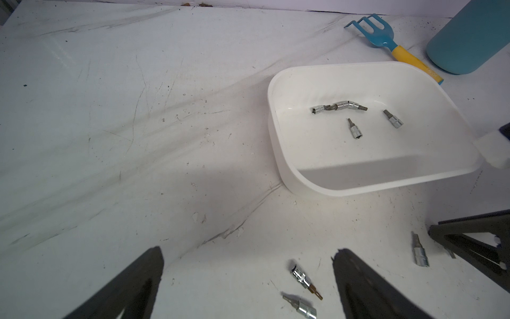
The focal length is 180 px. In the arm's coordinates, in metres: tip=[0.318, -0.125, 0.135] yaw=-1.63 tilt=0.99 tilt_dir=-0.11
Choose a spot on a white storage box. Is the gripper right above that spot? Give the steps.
White storage box: pixel (281, 155)
Going straight down, the gripper lands at: (242, 262)
Gap right in the image ≈ 0.037 m
Gap up in the image ≈ 0.092 m
Image right, in the arm's axes = (cos(yaw), sin(yaw)) = (cos(-1.63), sin(-1.63)) = (-0.059, -0.998)
Image up, in the arm's axes = (-sin(yaw), cos(yaw)) = (0.998, -0.059)
Move = gap right × image right + gap up × image up = 0.037 × (-0.059, -0.998) + 0.092 × (0.998, -0.059) = (0.090, -0.042) m
New position = tip + move = (0.318, -0.125) + (0.090, -0.042) = (0.408, -0.167) m
Distance to move = √(0.090² + (-0.042)²) = 0.099 m
Lined up (within 0.02 m)? 0.099 ≥ 0.02, so no
